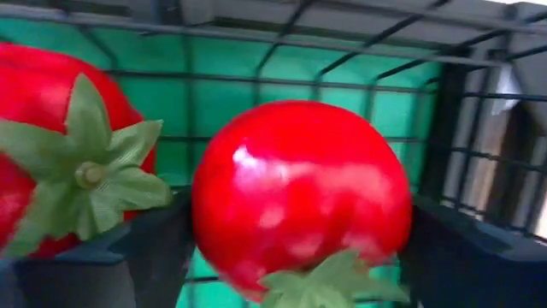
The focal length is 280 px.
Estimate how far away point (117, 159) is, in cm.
8.0
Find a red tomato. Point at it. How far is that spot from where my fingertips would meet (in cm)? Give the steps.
Where the fingertips would meet: pixel (300, 202), depth: about 10.9 cm
Red tomato: pixel (301, 192), depth: about 7.4 cm
Forward = object depth - fingertip depth = 7.4 - 10.9 = -3.5 cm
Right of the fingertips: about -0.3 cm
Down from the fingertips: about -0.9 cm
Total distance = sqrt(forward^2 + right^2 + down^2) = sqrt((-3.5)^2 + (-0.3)^2 + (-0.9)^2) = 3.6 cm
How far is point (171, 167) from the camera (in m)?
0.14
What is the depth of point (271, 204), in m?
0.07
